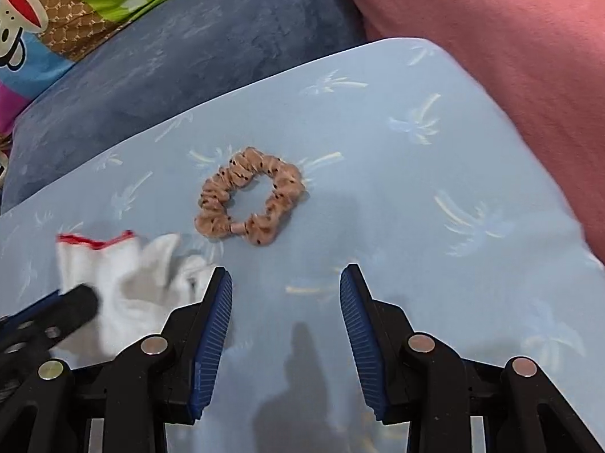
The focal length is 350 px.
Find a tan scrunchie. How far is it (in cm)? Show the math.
Pixel: (246, 163)
Edges: (232, 234), (269, 155)
Span in pixels = sqrt((269 - 232)^2 + (234 - 155)^2) = 87 px
Actual span ≈ 6.2 cm
Depth = focal length * actual span / span in pixels = 350 * 6.2 / 87 = 24.9 cm
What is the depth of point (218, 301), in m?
0.102
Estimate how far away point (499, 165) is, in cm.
19.6
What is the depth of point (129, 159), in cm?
34.5
